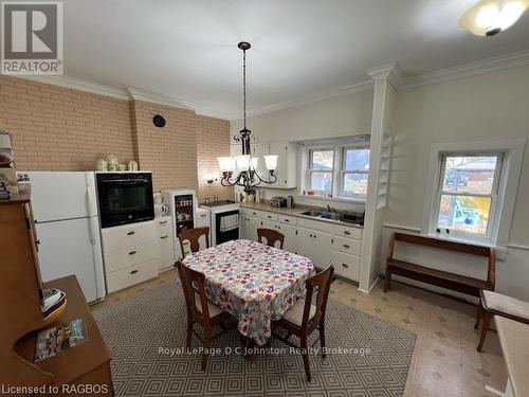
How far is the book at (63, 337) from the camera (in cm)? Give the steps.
Opposite edges: (34, 349), (85, 327)
True size ≈ 27.3 cm
Size in pixels = √((85 - 34)² + (349 - 327)²) = 56 px
Focal length ≈ 220 px
Depth = focal length × true size / size in pixels = 220 × 27.3 / 56 = 107.2 cm
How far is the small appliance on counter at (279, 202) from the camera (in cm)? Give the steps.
Opposite edges: (270, 201), (287, 201)
True size ≈ 32.1 cm
Size in pixels = 287 - 270 = 17 px
Depth = focal length × true size / size in pixels = 220 × 32.1 / 17 = 415.4 cm
